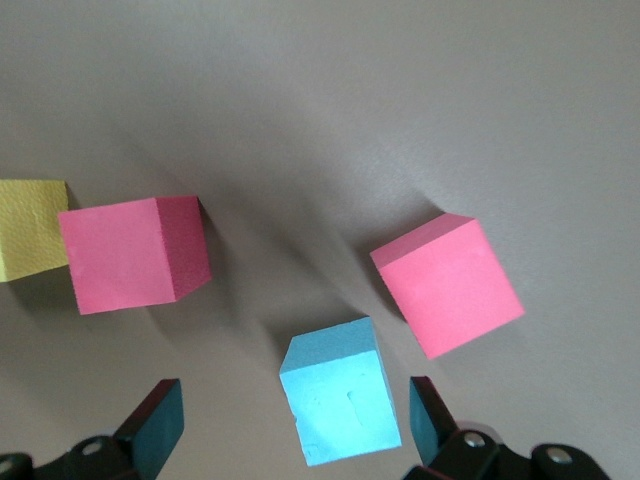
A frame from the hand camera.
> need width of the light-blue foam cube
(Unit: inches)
2.2
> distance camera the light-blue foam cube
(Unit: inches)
8.6
